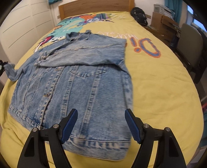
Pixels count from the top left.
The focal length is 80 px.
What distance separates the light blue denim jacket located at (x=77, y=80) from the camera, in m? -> About 0.216 m.
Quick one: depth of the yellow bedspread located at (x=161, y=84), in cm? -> About 20.2 cm.
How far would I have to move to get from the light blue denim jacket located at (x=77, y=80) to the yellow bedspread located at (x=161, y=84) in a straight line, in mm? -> About 259 mm.
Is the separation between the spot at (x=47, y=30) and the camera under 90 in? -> Yes.
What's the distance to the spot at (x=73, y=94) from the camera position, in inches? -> About 7.7 in.
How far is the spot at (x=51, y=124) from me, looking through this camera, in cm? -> About 15.2 cm.
